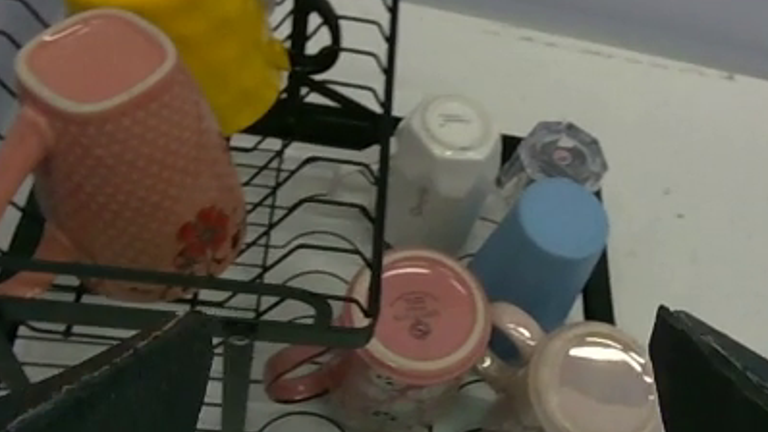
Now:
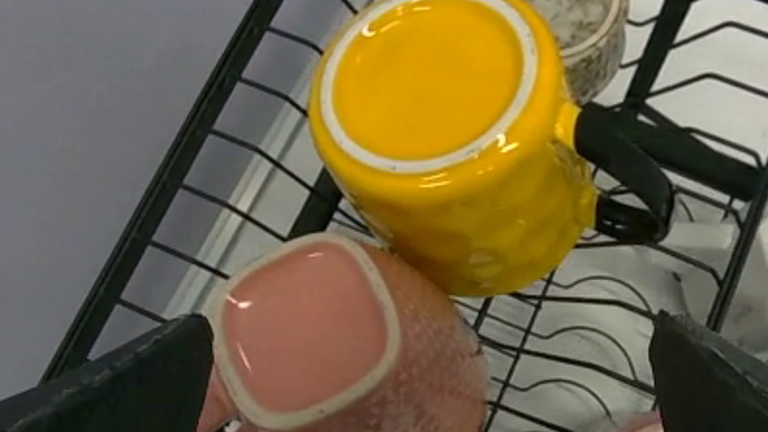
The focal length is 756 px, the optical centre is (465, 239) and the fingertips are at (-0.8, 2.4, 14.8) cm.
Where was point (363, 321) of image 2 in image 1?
[144, 47]
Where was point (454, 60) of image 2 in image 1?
out of view
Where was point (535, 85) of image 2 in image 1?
out of view
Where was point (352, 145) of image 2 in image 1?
out of view
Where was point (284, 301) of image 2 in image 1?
[79, 45]
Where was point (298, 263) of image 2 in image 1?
[81, 25]
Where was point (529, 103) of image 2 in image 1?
out of view
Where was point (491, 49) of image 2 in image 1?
out of view
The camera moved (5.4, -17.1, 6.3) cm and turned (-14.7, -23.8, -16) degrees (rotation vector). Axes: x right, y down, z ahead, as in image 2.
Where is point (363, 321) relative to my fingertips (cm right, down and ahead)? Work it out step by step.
Match in image 1: (144, 47)
Lens distortion: small
Without the rotation = (144, 47) rotated by (14.7, 23.8, 16) degrees = (552, -200)
Shift in y = -200 - 321 = -521 px
Pixels from centre = -200 - 239 = -439 px
Depth = (focal length · move down - pixels from centre · move ahead) / shift = (756 · (-17.1) - (-439) · 6.3) / (-521) = (-12927.6 - (-2765.7)) / (-521) = -10161.9 / (-521) = 19.5 cm
Right of the camera = (x - centre x) · depth / focal length = (363 - 465) · 19.5 / 756 = -2.6 cm
Down from the camera = (y - centre y) · depth / focal length = (321 - 239) · 19.5 / 756 = 2.1 cm
Offset = (right, down, depth) - fingertips = (-2.6, 2.1, 19.5) - (-0.8, 2.4, 14.8) = (-1.8, -0.3, 4.7) cm
Between the fingers? no
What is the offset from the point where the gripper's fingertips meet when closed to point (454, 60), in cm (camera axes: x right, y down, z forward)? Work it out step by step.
Match in image 1: out of view, so can't triangulate
Depth by eye ≈ 22.9 cm
Right of the camera = (x - centre x) · depth / focal length = (454 - 465) · 22.9 / 756 = -0.3 cm
Down from the camera = (y - centre y) · depth / focal length = (60 - 239) · 22.9 / 756 = -5.4 cm
Offset = (right, down, depth) - fingertips = (-0.3, -5.4, 22.9) - (-0.8, 2.4, 14.8) = (0.5, -7.8, 8.1) cm
Between the fingers? no
